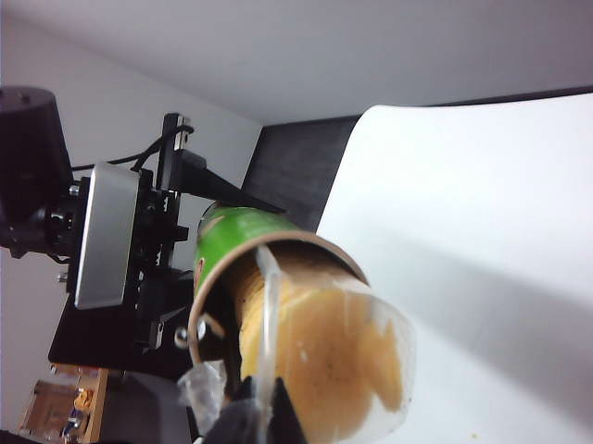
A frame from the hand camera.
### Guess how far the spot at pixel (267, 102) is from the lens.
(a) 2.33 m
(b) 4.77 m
(a) 2.33 m

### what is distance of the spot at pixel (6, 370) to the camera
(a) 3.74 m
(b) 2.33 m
(b) 2.33 m

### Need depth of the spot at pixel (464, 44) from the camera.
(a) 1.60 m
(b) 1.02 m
(b) 1.02 m

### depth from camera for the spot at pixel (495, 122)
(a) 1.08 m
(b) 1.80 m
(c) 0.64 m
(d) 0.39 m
(d) 0.39 m

